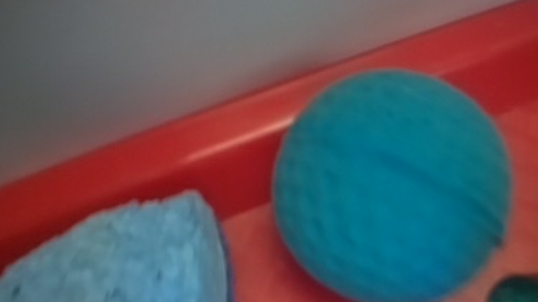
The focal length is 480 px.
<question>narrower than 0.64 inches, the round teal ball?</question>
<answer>No.</answer>
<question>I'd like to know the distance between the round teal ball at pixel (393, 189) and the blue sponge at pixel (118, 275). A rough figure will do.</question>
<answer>Roughly 2 inches.</answer>
